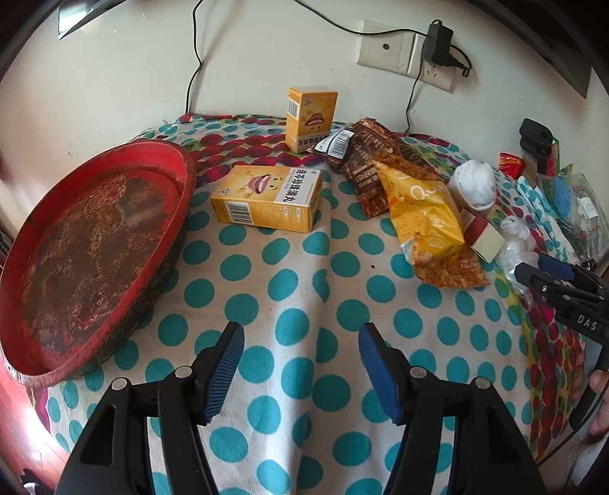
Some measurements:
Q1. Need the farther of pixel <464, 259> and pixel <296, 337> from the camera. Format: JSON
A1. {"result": "pixel <464, 259>"}

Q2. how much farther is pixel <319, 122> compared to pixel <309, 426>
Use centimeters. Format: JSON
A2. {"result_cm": 13.7}

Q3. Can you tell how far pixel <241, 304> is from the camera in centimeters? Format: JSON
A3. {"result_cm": 16.2}

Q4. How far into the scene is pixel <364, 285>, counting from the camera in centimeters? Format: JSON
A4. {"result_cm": 17.7}

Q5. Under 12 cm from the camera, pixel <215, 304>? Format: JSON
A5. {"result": false}

